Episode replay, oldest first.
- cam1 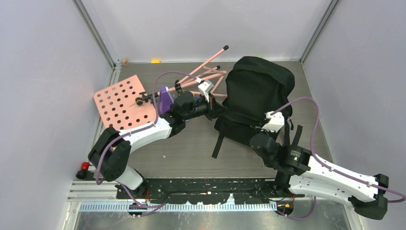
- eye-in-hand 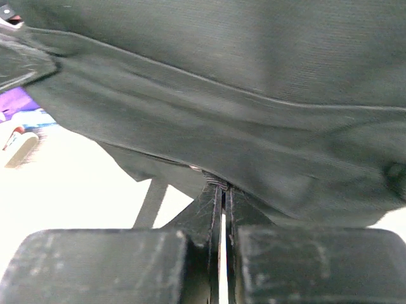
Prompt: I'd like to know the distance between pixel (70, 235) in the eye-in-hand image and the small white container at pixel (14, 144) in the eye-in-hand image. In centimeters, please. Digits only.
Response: 47.3

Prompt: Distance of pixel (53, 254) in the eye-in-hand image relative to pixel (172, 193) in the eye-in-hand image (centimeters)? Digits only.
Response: 32.0

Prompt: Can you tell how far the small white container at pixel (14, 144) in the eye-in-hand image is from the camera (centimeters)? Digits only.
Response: 43.0

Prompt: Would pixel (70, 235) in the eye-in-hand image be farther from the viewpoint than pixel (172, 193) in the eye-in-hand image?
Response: nope

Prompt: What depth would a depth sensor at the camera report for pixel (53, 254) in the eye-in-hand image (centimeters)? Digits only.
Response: 3.4

